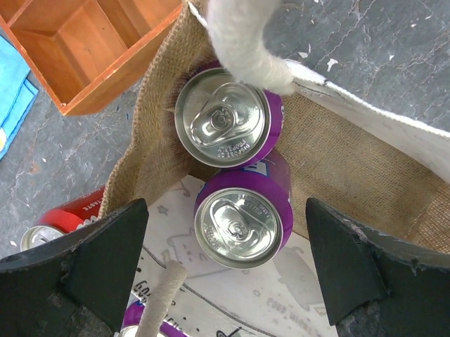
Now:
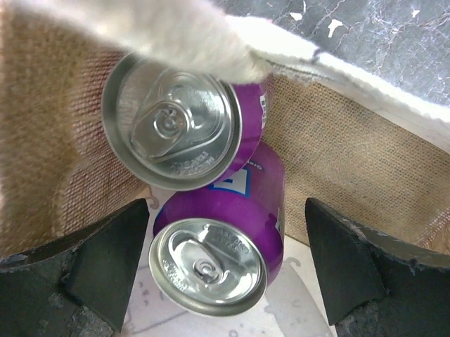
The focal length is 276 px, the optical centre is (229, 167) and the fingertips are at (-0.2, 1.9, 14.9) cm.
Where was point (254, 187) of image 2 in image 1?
[272, 174]
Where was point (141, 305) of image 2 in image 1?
[187, 261]
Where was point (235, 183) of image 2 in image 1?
[258, 169]
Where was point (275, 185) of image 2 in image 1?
[285, 177]
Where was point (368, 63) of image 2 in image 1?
[357, 91]
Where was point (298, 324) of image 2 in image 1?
[305, 292]
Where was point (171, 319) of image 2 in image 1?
[210, 274]
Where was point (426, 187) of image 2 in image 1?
[403, 190]
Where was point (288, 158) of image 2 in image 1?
[294, 164]
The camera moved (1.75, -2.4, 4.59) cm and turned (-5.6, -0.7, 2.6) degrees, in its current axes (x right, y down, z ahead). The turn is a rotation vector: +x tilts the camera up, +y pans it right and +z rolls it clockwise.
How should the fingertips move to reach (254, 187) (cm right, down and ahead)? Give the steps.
Match in image 1: (272, 174)
Lens distortion: small
Corrected for the turn = (272, 174) rotated by (5.6, 0.7, -2.6) degrees = (275, 145)
Parallax in y = 145 - 187 = -42 px
Pixels from centre = 145 - 167 = -22 px
Depth = (focal length · move down - pixels from centre · move ahead) / parallax = (276 · (-2.4) - (-22) · 4.59) / (-42) = (-662.4 - (-100.98)) / (-42) = -561.42 / (-42) = 13.4 cm
Right of the camera = (x - centre x) · depth / focal length = (254 - 229) · 13.4 / 276 = 1.2 cm
Down from the camera = (y - centre y) · depth / focal length = (187 - 167) · 13.4 / 276 = 1.0 cm
From the fingertips = (right, down, depth) - fingertips = (1.2, 1.0, 13.4) - (-0.2, 1.9, 14.9) = (1.4, -0.9, -1.5) cm
Between the fingers? maybe
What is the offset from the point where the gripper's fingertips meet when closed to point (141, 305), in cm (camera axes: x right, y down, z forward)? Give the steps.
Match in image 1: (187, 261)
Lens distortion: small
Corrected for the turn = (187, 261) rotated by (5.6, 0.7, -2.6) degrees = (195, 233)
Parallax in y = 233 - 305 = -72 px
Pixels from centre = 233 - 167 = 66 px
Depth = (focal length · move down - pixels from centre · move ahead) / parallax = (276 · (-2.4) - 66 · 4.59) / (-72) = (-662.4 - 302.94) / (-72) = -965.34 / (-72) = 13.4 cm
Right of the camera = (x - centre x) · depth / focal length = (141 - 229) · 13.4 / 276 = -4.3 cm
Down from the camera = (y - centre y) · depth / focal length = (305 - 167) · 13.4 / 276 = 6.7 cm
From the fingertips = (right, down, depth) - fingertips = (-4.3, 6.7, 13.4) - (-0.2, 1.9, 14.9) = (-4.1, 4.8, -1.5) cm
Between the fingers? no
